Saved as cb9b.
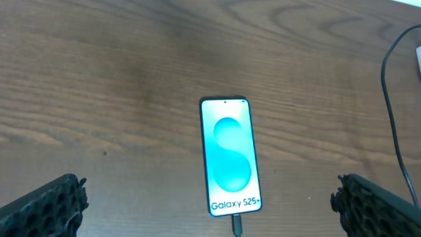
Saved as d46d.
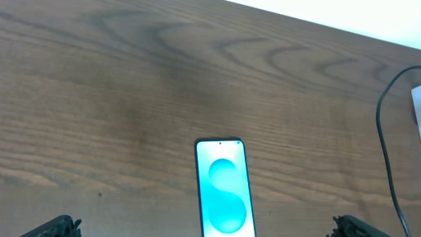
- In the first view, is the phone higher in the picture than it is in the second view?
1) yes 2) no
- 1
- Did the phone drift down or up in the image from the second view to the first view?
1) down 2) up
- 2
